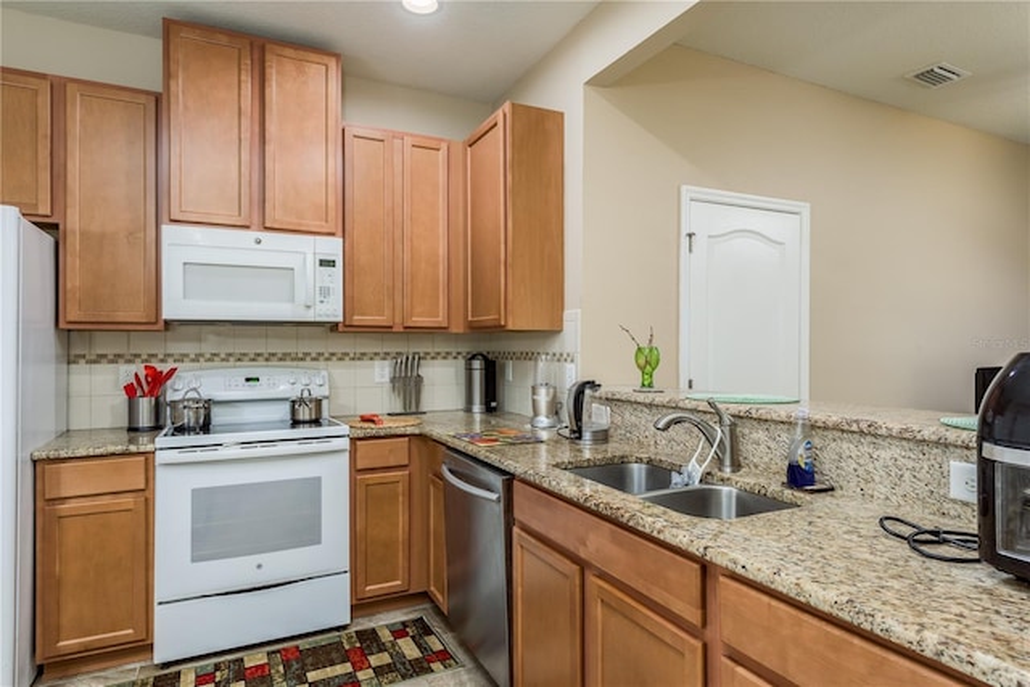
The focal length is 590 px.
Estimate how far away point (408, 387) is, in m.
3.346
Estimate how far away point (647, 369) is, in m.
2.496
